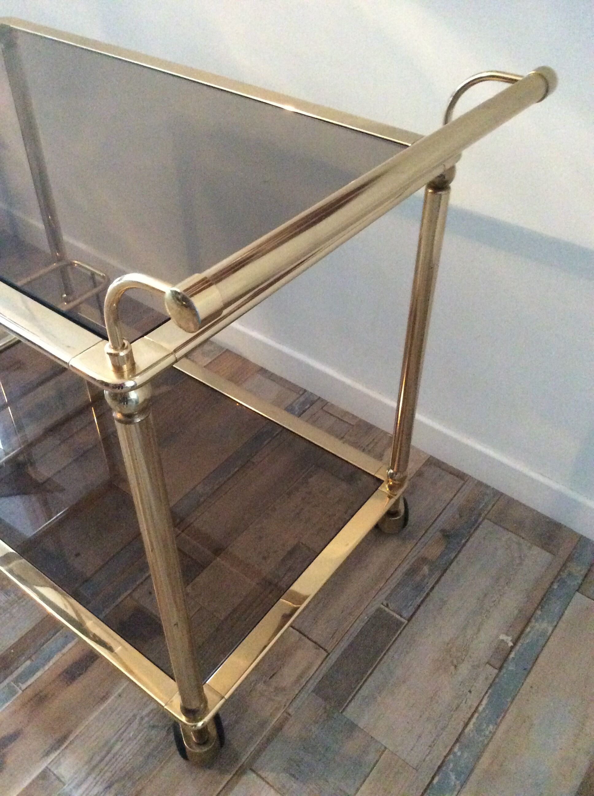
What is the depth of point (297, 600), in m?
0.955
